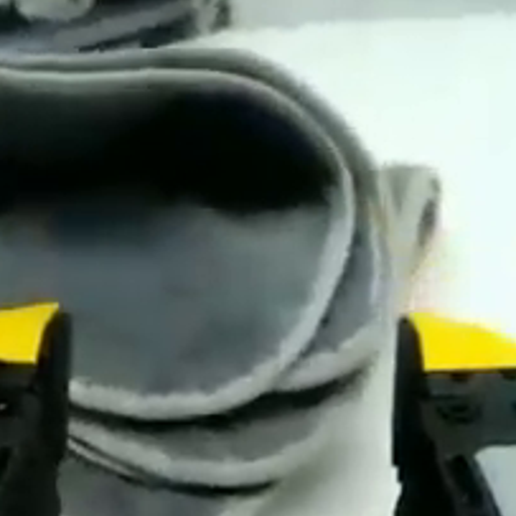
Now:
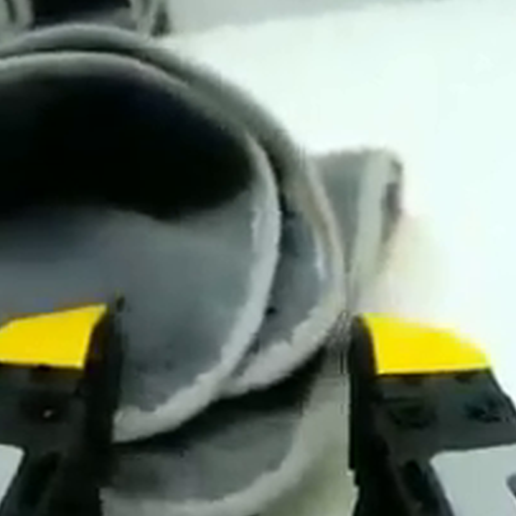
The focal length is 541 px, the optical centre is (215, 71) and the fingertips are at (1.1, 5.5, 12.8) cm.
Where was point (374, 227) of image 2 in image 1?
[412, 238]
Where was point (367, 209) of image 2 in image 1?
[406, 221]
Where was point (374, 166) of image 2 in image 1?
[416, 182]
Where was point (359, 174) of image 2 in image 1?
[404, 186]
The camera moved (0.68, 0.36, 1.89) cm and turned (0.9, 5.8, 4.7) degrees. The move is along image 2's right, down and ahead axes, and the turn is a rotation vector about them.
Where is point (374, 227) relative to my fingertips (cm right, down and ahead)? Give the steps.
Same point in image 1: (412, 238)
Lens distortion: too large to triangulate
Estimated depth ≈ 15.4 cm
Right of the camera ≈ 4.8 cm
Down from the camera ≈ 4.7 cm
From the fingertips = (right, down, depth) − fingertips = (4.8, 4.7, 15.4) − (1.1, 5.5, 12.8) = (3.7, -0.8, 2.6) cm
If I closed now, would that point be between the fingertips? no
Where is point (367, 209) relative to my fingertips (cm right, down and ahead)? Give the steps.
Same point in image 1: (406, 221)
Lens distortion: too large to triangulate
Estimated depth ≈ 15.6 cm
Right of the camera ≈ 4.6 cm
Down from the camera ≈ 4.2 cm
From the fingertips = (right, down, depth) − fingertips = (4.6, 4.2, 15.6) − (1.1, 5.5, 12.8) = (3.5, -1.3, 2.8) cm
If I closed now, would that point be between the fingertips? no
